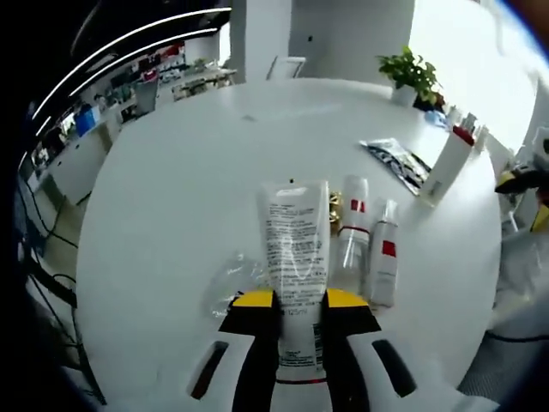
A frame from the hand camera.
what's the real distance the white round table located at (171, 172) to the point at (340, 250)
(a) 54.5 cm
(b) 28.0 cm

(b)

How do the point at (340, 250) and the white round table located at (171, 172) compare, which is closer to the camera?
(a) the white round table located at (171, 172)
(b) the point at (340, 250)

(b)

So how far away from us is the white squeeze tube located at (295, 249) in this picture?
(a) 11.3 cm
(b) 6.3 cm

(a)

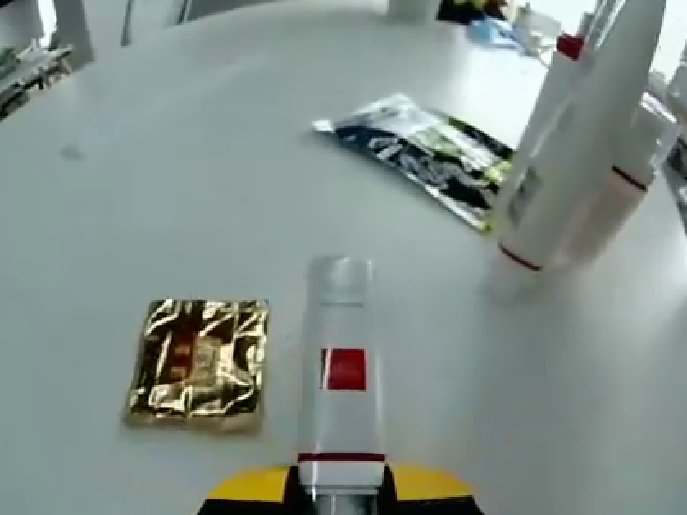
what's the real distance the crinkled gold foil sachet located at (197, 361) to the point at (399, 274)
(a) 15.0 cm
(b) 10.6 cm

(b)

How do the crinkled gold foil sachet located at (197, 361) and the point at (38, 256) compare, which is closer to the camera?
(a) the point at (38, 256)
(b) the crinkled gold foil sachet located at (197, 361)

(b)

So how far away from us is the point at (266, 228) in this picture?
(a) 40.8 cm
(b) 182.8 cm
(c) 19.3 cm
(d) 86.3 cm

(c)

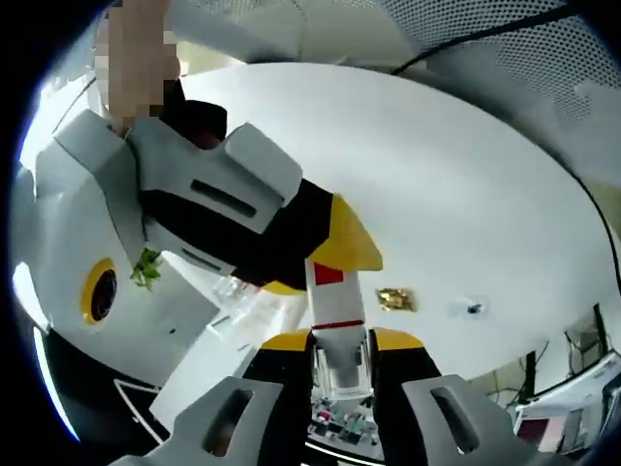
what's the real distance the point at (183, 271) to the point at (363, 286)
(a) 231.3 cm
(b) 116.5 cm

(b)

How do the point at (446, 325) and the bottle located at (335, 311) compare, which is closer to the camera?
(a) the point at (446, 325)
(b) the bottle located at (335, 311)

(b)

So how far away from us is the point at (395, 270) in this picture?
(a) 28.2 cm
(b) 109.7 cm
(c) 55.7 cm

(a)

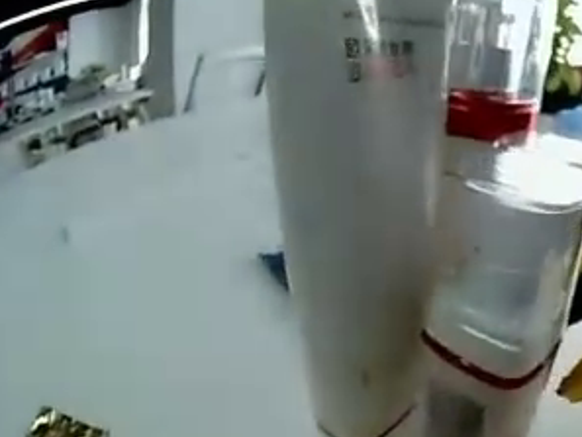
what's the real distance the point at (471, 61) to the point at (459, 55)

0.4 cm.

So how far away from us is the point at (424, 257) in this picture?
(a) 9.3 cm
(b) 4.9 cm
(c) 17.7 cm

(a)

